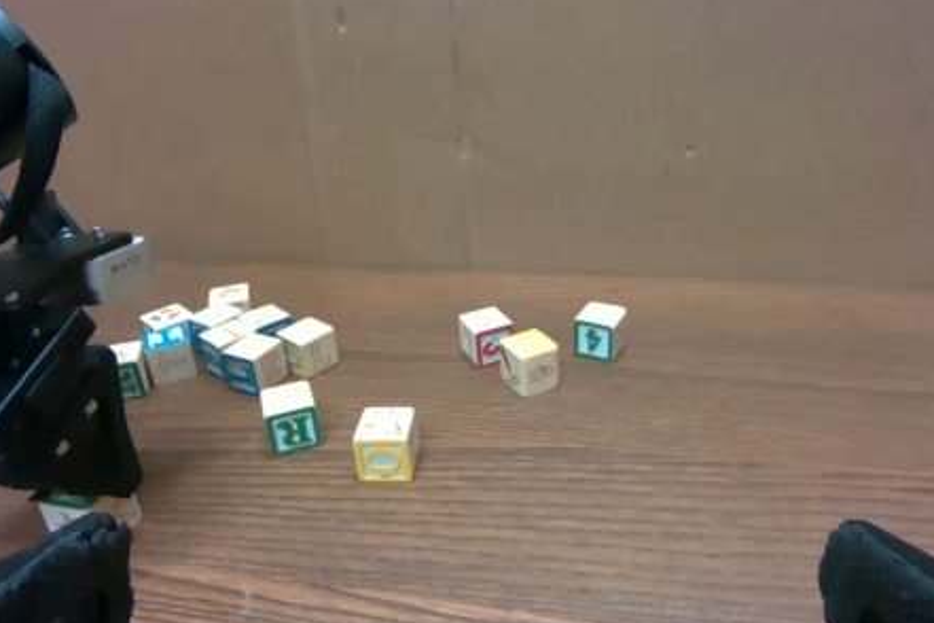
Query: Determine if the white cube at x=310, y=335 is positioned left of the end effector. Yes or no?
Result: Yes
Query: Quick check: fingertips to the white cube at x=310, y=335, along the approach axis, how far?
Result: Around 35.8 cm
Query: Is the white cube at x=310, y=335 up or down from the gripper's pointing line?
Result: Down
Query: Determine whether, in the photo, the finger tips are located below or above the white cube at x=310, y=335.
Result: Below
